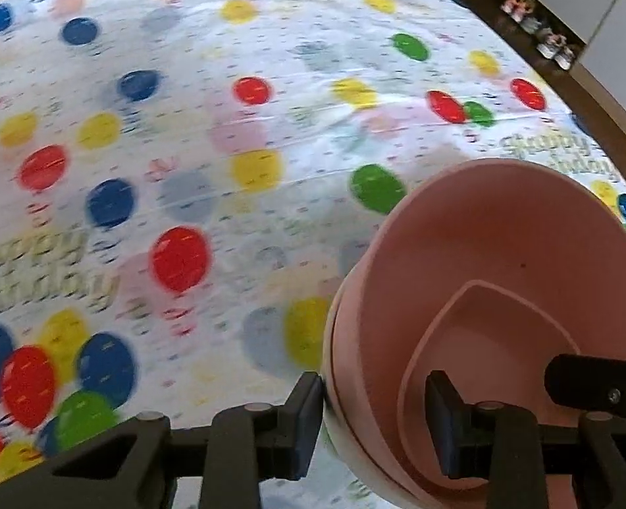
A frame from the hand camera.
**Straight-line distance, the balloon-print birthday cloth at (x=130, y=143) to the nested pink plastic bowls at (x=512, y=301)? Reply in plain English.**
332 mm

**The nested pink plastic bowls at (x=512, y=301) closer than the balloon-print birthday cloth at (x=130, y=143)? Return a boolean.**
True

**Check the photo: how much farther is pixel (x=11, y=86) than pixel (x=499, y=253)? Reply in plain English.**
247 mm farther.

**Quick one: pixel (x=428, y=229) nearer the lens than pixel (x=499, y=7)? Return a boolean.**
True

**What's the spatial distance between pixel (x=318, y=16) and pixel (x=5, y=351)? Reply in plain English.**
Looks like 466 mm.

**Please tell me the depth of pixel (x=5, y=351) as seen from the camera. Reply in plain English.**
I'd estimate 277 mm.

